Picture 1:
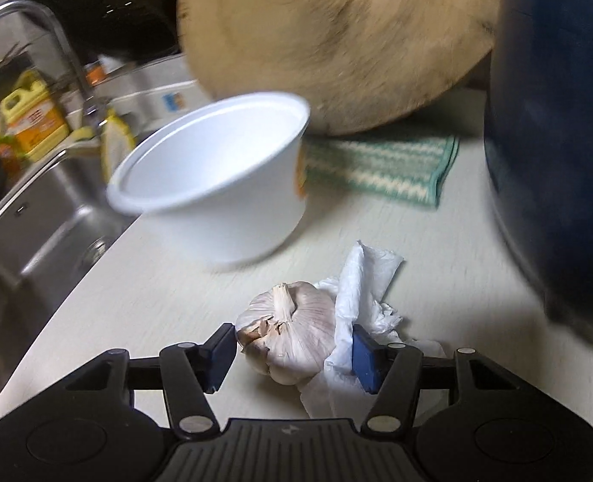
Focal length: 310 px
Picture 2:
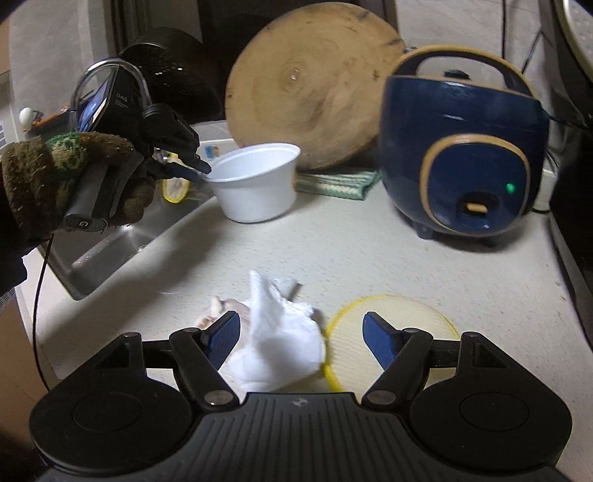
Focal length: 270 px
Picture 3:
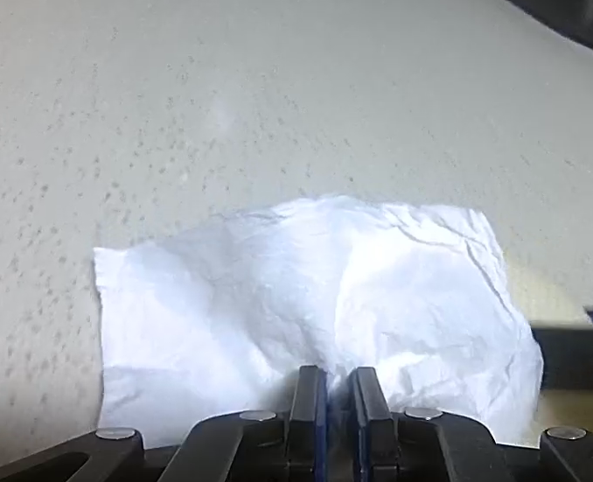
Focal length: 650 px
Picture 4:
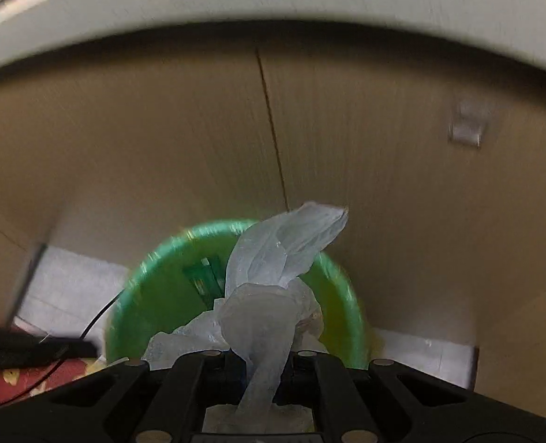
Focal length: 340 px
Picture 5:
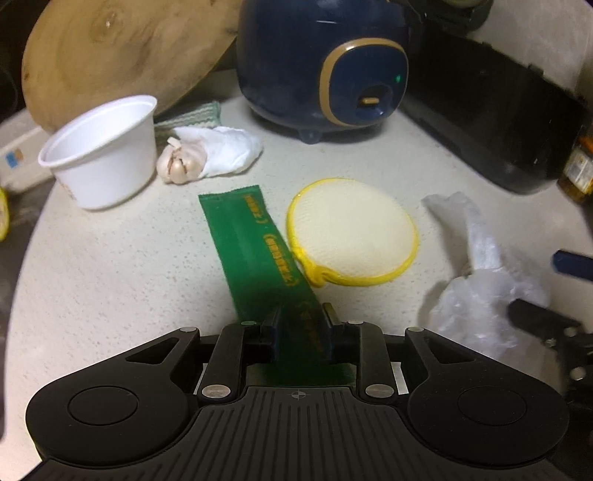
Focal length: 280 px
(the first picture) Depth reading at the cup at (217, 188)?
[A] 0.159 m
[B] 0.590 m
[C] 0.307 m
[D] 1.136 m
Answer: A
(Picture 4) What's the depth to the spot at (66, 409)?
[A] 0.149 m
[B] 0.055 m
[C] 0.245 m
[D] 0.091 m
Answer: B
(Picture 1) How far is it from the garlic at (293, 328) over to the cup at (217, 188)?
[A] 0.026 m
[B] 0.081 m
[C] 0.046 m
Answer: B
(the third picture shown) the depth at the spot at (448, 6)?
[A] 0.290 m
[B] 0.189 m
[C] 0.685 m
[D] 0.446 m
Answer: D
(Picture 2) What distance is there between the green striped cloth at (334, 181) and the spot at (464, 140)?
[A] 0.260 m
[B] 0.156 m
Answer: A
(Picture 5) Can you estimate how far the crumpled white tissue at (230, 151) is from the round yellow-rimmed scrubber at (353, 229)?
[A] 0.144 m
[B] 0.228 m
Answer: A
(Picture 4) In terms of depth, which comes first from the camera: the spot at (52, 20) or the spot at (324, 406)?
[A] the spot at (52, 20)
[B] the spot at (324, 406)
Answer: B
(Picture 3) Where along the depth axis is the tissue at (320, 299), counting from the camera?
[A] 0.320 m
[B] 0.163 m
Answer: B
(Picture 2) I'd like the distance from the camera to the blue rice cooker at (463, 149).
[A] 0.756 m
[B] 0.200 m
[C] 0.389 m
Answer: B
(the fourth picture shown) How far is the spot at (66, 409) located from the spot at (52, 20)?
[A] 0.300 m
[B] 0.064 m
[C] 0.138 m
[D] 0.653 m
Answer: A
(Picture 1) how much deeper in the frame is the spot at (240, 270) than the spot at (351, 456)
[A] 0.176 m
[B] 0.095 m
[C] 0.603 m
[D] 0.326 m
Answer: A
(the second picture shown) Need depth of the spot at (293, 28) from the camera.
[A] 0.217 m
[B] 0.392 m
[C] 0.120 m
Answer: B
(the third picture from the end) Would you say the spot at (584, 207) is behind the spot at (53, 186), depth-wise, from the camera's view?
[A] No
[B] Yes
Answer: B
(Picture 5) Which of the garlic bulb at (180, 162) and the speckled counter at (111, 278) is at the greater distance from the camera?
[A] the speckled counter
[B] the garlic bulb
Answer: B
